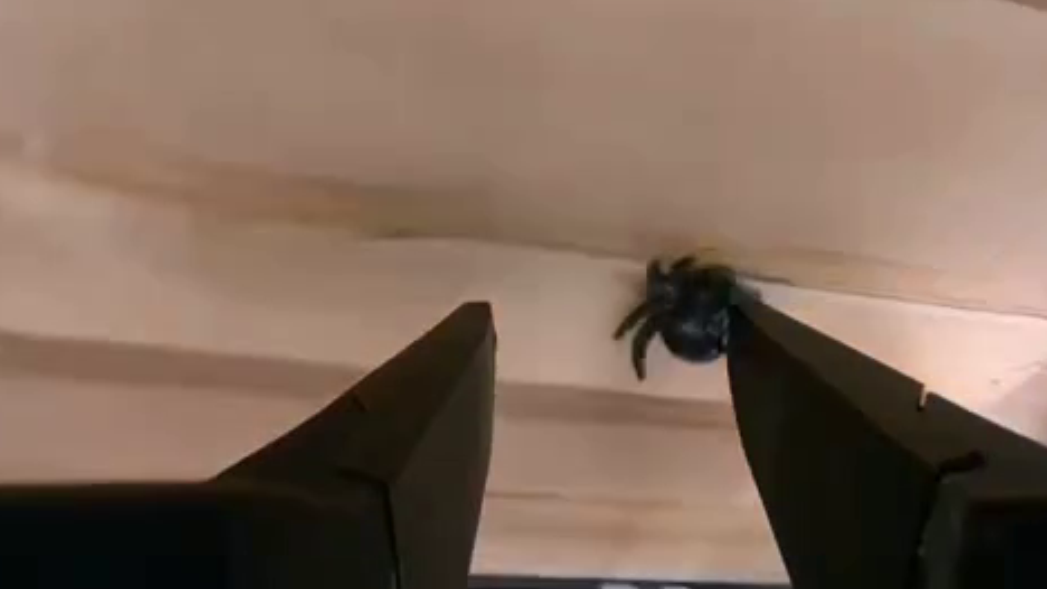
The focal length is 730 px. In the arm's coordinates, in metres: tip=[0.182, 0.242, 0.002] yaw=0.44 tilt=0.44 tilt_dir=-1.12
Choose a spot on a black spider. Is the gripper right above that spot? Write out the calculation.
Black spider: pixel (683, 310)
Where the gripper would land: (619, 289)
Offset right in the picture ≈ 0.010 m
Offset up in the picture ≈ -0.002 m
Picture right, in the arm's axes = (cos(yaw), sin(yaw)) = (cos(0.44), sin(0.44)) = (0.905, 0.426)
Picture up, in the arm's axes = (-sin(yaw), cos(yaw)) = (-0.426, 0.905)
Move = offset right * picture right + offset up * picture up = 0.010 * (0.905, 0.426) + (-0.002) * (-0.426, 0.905) = (0.010, 0.002) m
Target = tip + move = (0.182, 0.242) + (0.010, 0.002) = (0.192, 0.244) m
Distance to move = sqrt(0.010^2 + 0.002^2) = 0.010 m
Lined up (within 0.02 m)? 0.010 < 0.02, so yes
